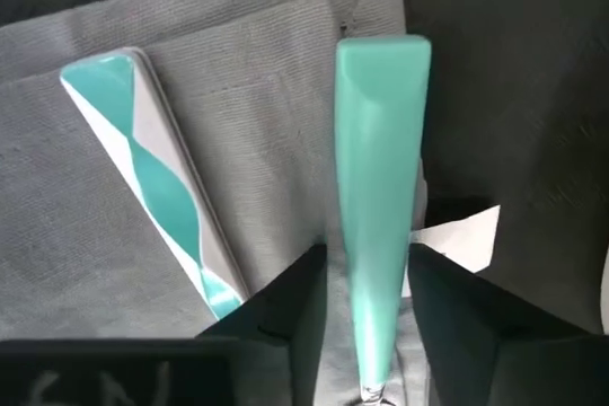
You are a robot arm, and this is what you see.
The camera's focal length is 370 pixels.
Per the wrist feed, pointing the jaws at the teal utensil handle at (381, 63) needs a move up.
Per the wrist feed, pointing the jaws at the teal-and-white handle at (108, 80) needs a move up.
From where the picture was taken, the teal utensil handle at (381, 63) is about 74 mm away.
The teal-and-white handle at (108, 80) lies at roughly 75 mm from the camera.
